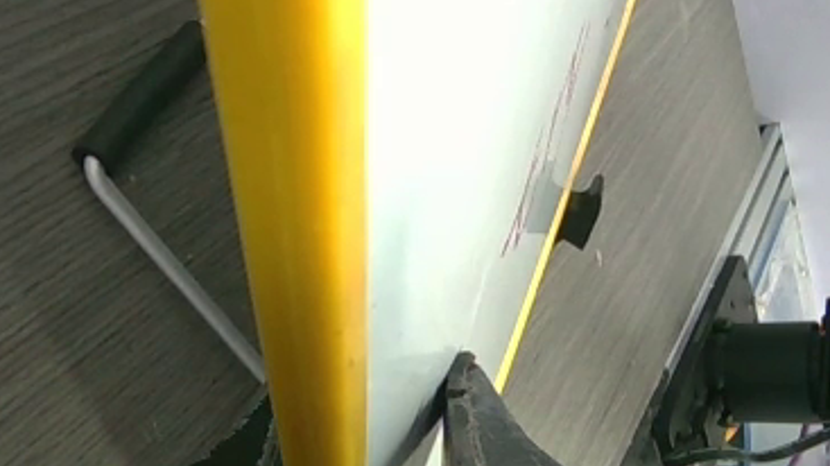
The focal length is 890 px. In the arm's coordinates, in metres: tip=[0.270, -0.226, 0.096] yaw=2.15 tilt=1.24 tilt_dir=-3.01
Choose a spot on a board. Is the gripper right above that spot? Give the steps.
Board: at (362, 71)
Going straight down, the gripper lands at: (80, 389)
Offset right in the picture ≈ -0.075 m (measured in the arm's xy plane; from this camera angle, the point appears right of the landing spot)
Offset up in the picture ≈ 0.017 m
Picture right, in the arm's axes = (cos(yaw), sin(yaw)) = (cos(2.15), sin(2.15)) = (-0.547, 0.837)
Picture up, in the arm's axes = (-sin(yaw), cos(yaw)) = (-0.837, -0.547)
Move = offset right × picture right + offset up × picture up = -0.075 × (-0.547, 0.837) + 0.017 × (-0.837, -0.547) = (0.027, -0.072) m
New position = tip + move = (0.270, -0.226) + (0.027, -0.072) = (0.297, -0.298) m
Length of the move = √(0.027² + (-0.072)²) = 0.077 m
Lined up (within 0.02 m)? 0.077 ≥ 0.02, so no
